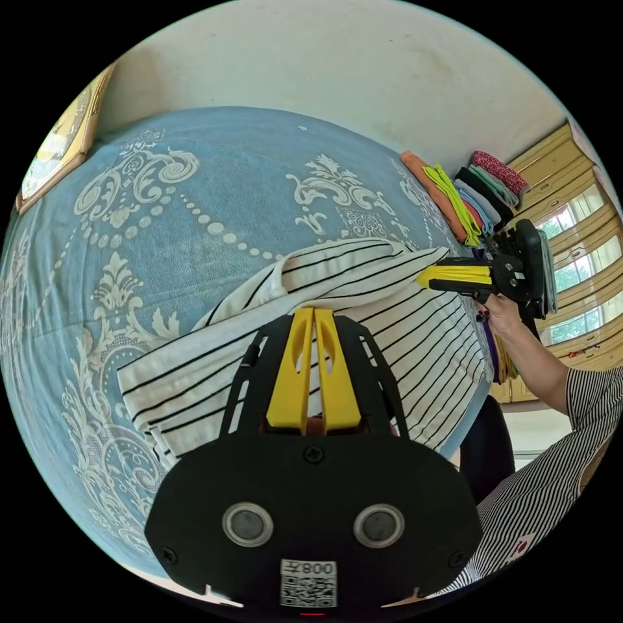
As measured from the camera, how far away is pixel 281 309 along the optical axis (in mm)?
210

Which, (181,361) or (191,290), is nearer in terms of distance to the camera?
(181,361)

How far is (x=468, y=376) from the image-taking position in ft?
1.094

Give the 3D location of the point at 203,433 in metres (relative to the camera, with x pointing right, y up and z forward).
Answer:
(-0.110, -0.115, 0.139)

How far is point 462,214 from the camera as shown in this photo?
562 millimetres

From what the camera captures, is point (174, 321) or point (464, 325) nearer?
point (174, 321)

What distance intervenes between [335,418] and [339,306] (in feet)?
0.637

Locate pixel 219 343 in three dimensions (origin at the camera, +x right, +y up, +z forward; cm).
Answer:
(-10.0, -2.8, 17.7)

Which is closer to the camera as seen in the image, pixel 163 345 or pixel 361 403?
pixel 361 403

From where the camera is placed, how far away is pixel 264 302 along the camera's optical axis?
21.1 centimetres

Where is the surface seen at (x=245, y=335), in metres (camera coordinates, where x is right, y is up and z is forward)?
(-0.075, -0.020, 0.191)

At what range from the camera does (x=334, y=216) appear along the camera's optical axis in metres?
0.317

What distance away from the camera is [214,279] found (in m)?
0.207

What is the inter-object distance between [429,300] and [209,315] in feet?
1.352

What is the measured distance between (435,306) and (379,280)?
178 millimetres

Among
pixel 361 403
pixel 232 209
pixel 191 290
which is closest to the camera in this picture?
pixel 361 403

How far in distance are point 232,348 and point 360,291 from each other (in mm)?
195

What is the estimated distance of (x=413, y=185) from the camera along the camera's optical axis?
57.8 cm

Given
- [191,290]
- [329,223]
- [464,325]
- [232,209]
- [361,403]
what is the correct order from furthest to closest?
1. [464,325]
2. [329,223]
3. [232,209]
4. [191,290]
5. [361,403]

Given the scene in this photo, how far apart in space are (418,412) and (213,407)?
0.309m

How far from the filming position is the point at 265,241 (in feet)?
0.811

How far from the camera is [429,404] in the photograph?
0.269m

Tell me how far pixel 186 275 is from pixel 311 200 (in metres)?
0.256
